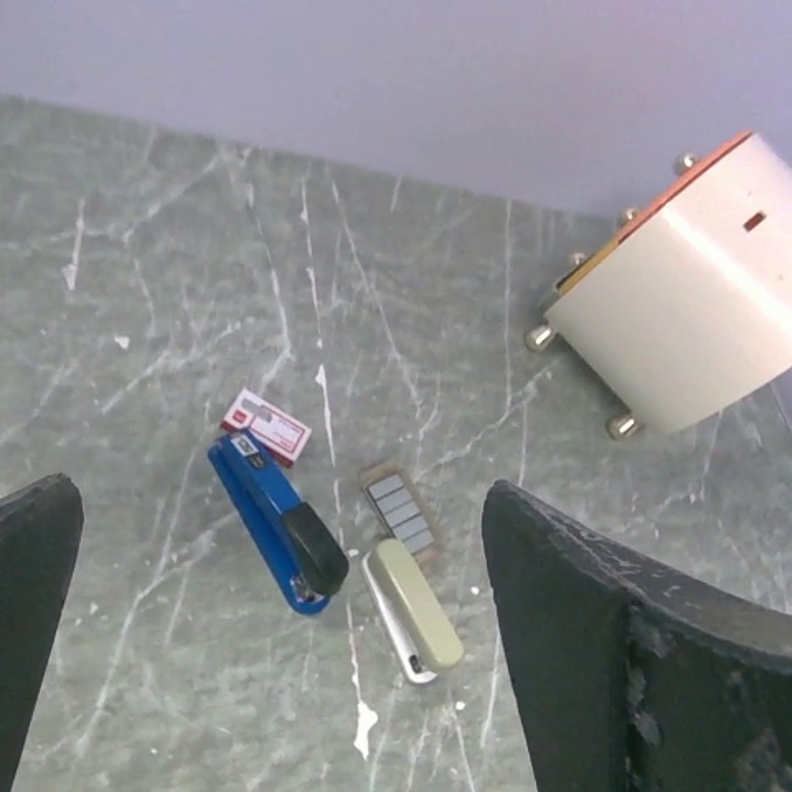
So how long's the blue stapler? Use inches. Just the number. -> 5.7
